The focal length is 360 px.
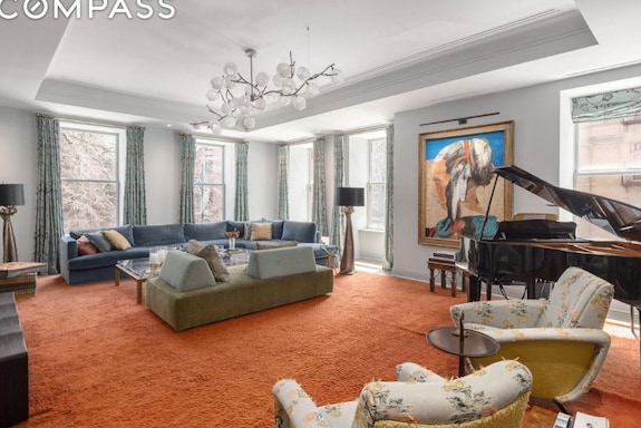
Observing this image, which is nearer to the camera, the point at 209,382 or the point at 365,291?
the point at 209,382

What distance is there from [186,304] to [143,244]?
11.7 feet

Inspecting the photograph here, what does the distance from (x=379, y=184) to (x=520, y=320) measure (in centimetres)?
510

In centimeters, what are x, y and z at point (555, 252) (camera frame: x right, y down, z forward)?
(186, 30, 280)

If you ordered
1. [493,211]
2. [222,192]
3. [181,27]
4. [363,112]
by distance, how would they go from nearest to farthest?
[181,27] → [493,211] → [363,112] → [222,192]

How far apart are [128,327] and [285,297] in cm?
164

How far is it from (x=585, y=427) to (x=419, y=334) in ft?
6.76

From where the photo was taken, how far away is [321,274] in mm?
4711

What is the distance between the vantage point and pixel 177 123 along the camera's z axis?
268 inches

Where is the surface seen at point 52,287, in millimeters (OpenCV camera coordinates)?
(-3808, 1039, 5277)

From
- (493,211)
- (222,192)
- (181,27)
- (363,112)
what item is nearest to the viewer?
(181,27)

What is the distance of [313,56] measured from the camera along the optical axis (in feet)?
14.5

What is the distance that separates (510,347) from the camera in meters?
2.05

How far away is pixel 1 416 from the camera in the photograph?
6.87 feet

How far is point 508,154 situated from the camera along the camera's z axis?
461 centimetres

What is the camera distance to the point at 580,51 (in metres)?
3.38

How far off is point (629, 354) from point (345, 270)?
13.1ft

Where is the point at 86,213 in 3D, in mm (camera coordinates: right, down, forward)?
(-4304, -12, 6788)

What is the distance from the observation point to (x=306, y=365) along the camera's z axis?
2838 millimetres

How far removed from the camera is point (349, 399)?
93.3 inches

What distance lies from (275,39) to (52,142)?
459 centimetres

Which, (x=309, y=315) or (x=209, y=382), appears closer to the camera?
(x=209, y=382)

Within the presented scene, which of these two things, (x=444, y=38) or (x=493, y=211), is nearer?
(x=444, y=38)
